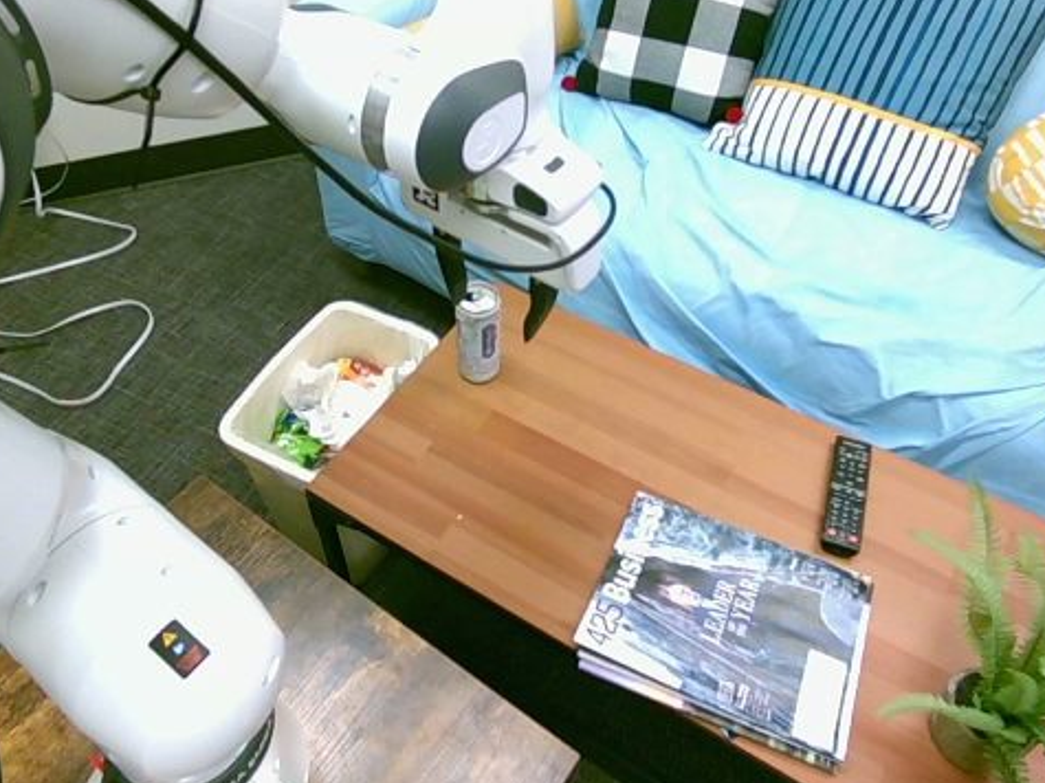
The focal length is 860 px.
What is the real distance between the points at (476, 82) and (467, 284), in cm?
32.1
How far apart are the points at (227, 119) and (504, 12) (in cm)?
25.0
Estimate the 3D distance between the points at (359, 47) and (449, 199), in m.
0.201
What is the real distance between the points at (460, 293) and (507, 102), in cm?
30.4
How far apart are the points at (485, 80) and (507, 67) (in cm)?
2.7
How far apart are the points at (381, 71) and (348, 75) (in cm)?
2.4
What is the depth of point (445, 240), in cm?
80.7
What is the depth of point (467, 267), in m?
0.838
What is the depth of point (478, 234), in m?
0.758
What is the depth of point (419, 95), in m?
0.550
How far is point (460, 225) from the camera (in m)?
0.767
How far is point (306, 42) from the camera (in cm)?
39.3
